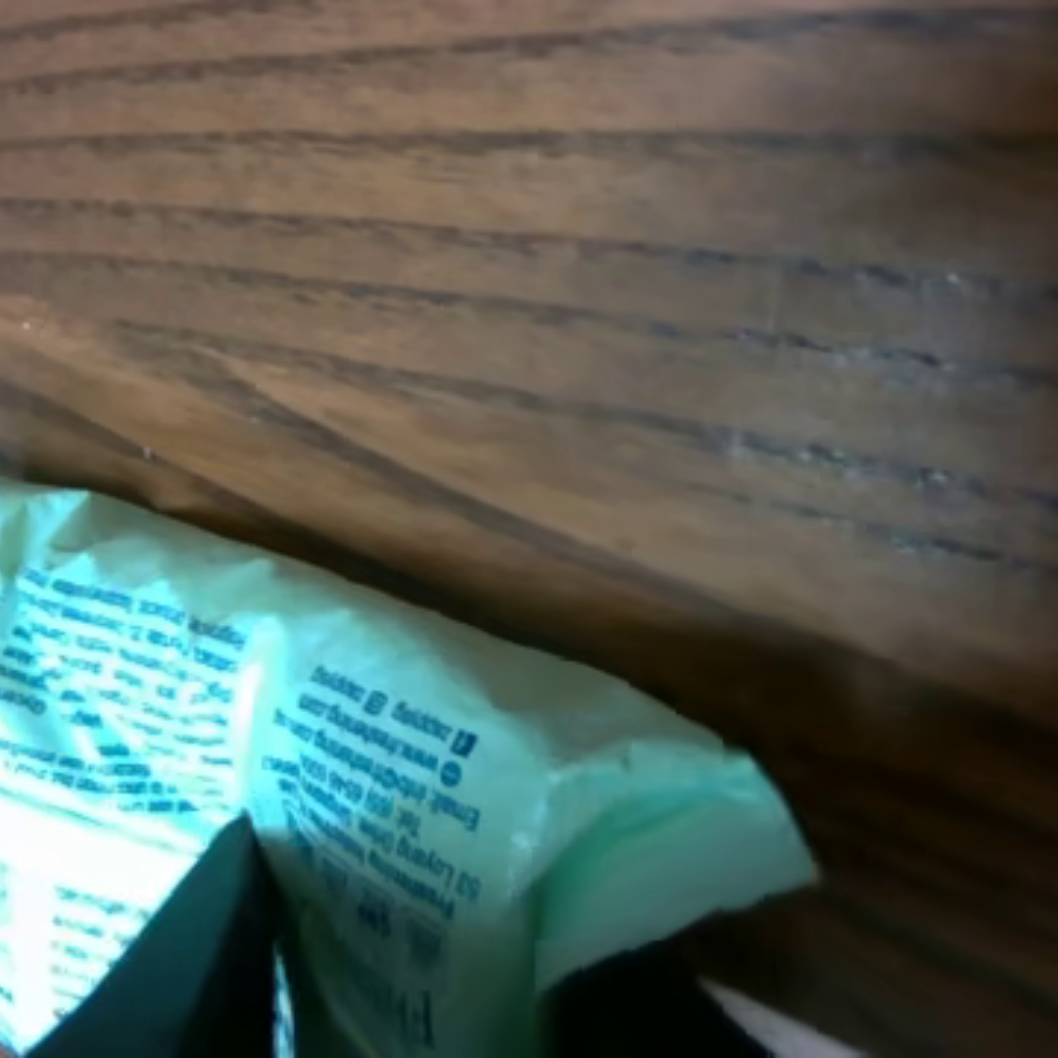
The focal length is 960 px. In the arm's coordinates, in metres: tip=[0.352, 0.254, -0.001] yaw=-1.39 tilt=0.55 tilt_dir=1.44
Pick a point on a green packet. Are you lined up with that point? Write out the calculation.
Green packet: at (136, 680)
Spot straight below the gripper: (430, 875)
Gap right in the picture ≈ -0.030 m
Gap up in the picture ≈ 0.018 m
Picture right, in the arm's axes = (cos(yaw), sin(yaw)) = (cos(-1.39), sin(-1.39)) = (0.180, -0.984)
Picture up, in the arm's axes = (-sin(yaw), cos(yaw)) = (0.984, 0.180)
Move = gap right × picture right + gap up × picture up = -0.030 × (0.180, -0.984) + 0.018 × (0.984, 0.180) = (0.012, 0.033) m
New position = tip + move = (0.352, 0.254) + (0.012, 0.033) = (0.364, 0.287) m
Distance to move = √(0.012² + 0.033²) = 0.035 m
Lined up (within 0.02 m)? 0.035 ≥ 0.02, so no
